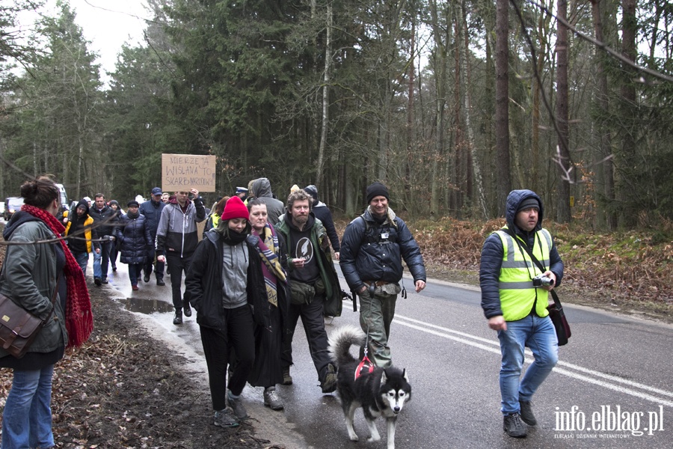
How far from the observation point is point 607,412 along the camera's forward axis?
4.99m

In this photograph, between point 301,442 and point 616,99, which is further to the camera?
point 616,99

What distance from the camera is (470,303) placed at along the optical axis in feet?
34.6

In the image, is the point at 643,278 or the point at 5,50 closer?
the point at 5,50

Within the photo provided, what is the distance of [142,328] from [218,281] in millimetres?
4322

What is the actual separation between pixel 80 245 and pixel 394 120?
18.1 m

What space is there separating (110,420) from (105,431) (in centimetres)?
24

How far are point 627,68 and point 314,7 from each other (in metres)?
15.9

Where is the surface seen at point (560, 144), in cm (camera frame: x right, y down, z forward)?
(93, -33, 225)

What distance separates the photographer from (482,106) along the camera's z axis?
1161 inches

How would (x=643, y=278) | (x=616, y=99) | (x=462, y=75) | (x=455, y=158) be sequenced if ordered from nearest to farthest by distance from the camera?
1. (x=643, y=278)
2. (x=616, y=99)
3. (x=462, y=75)
4. (x=455, y=158)

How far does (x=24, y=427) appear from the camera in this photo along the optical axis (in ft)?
13.0

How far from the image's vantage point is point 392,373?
415cm

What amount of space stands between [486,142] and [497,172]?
1551cm

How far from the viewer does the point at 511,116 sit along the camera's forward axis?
2788cm

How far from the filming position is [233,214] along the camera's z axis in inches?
189

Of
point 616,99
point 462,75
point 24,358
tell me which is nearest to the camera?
point 24,358

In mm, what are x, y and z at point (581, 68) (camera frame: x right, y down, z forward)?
(11312, -7202, 25125)

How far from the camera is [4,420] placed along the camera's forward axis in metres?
3.91

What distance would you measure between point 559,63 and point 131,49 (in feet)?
123

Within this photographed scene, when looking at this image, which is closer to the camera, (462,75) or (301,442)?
(301,442)

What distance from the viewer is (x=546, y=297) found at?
4.67 metres

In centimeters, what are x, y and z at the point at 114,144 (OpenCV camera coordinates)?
(-1730, -627, 4244)
